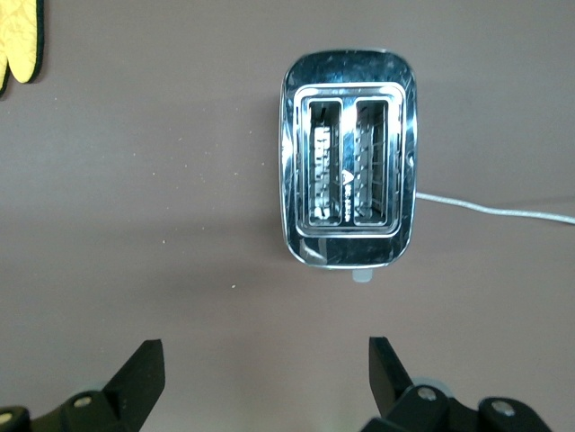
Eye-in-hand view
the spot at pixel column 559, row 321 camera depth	587 millimeters
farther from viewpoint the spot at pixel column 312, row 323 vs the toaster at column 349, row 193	the spot at pixel column 312, row 323
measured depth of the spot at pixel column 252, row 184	583 millimeters
